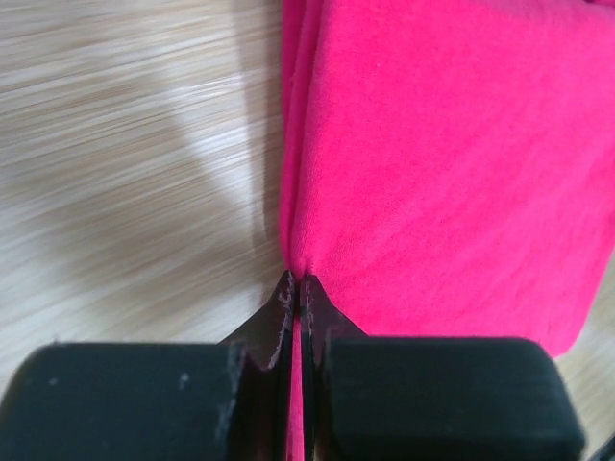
Q1. How far from the camera would you say the spot at pixel (594, 385) is? A rough figure will do.
A1. Its depth is about 39 cm.

Q2. Determine the distance from the spot at pixel (278, 306) to the spot at pixel (59, 391). A rough figure will do.
A2. It comes to 7 cm.

Q3. Estimate the camera's range to the spot at pixel (278, 306). A rough figure will do.
A3. The spot at pixel (278, 306) sits about 10 cm away.

Q4. Which has the larger distance to the camera, the spot at pixel (252, 255) or the spot at pixel (59, 391)?
A4. That's the spot at pixel (252, 255).

Q5. Need to know if the spot at pixel (35, 23) is further from the camera than the spot at pixel (206, 109). Answer yes or no.
A5. no

Q6. The spot at pixel (125, 204) is how far from the camera? A rough figure will do.
A6. I'd estimate 12 cm.

